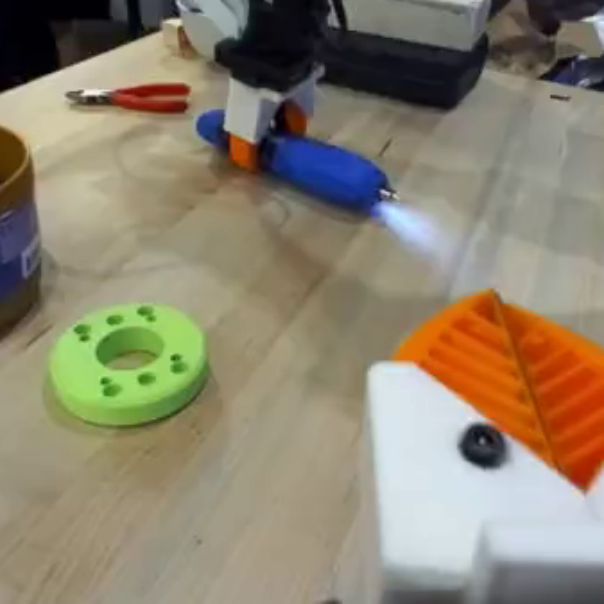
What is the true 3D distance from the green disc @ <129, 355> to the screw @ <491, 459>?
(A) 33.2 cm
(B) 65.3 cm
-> A
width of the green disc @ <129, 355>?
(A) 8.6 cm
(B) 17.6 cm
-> A
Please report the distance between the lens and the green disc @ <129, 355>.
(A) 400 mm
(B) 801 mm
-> A
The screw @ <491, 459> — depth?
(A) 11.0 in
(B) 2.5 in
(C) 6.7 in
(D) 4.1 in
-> D
